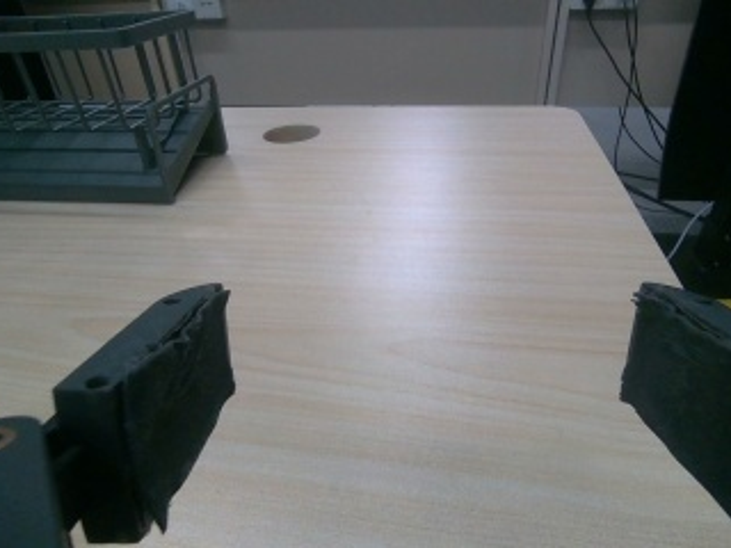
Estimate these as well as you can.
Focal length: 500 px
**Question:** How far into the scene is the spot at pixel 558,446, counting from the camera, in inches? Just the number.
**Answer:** 6.3

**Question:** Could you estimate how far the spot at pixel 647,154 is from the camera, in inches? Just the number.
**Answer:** 60.3

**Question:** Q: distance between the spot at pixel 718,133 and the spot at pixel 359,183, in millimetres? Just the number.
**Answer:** 1244

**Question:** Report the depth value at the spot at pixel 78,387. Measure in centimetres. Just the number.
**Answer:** 6.2

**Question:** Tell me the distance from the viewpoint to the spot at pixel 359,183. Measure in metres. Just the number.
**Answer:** 0.341

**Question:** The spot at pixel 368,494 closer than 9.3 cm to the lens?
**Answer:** no

